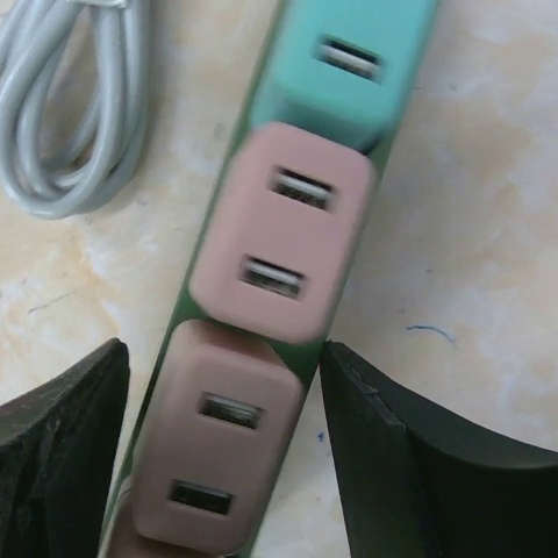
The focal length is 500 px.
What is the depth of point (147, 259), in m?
0.191
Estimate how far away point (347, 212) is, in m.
0.114
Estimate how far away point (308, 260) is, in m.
0.113
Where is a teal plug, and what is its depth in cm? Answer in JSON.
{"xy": [349, 47], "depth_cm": 12.0}
